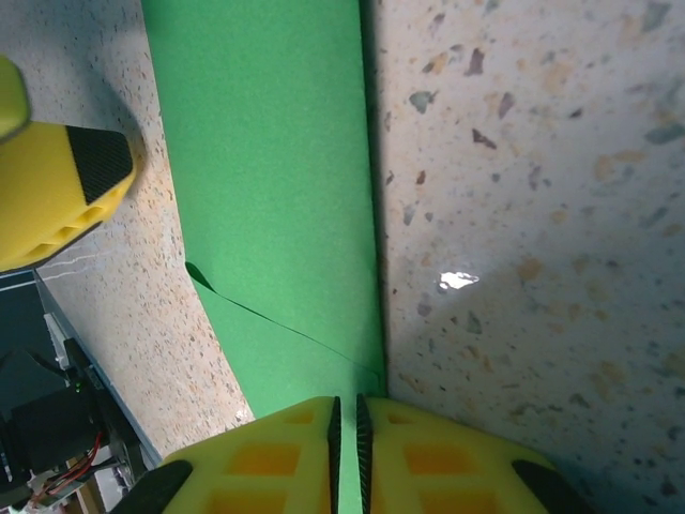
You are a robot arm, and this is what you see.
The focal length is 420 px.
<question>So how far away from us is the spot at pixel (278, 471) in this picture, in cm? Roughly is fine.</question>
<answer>The depth is 7 cm.</answer>
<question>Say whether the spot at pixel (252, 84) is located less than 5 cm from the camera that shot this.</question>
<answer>no</answer>
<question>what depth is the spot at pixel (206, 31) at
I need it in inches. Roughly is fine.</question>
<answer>I'd estimate 4 in.</answer>
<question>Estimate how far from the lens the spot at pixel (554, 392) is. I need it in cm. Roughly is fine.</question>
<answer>That's 6 cm.</answer>
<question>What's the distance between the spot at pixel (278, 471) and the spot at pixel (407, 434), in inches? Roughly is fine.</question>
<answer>I'd say 1 in.</answer>
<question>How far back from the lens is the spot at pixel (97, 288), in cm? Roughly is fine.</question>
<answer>Roughly 29 cm.</answer>
